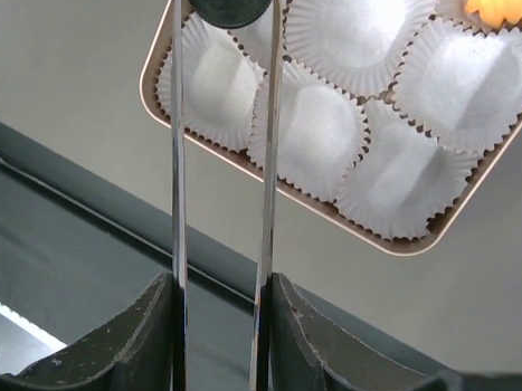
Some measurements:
Splitting the photo down the middle, which half would be wrong to throw away if the paper cup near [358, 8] is needed, right or left? Right.
To make more packing room between the gripper and the paper cup, which direction should the paper cup be pushed, as seen from the camera, left or right? Right.
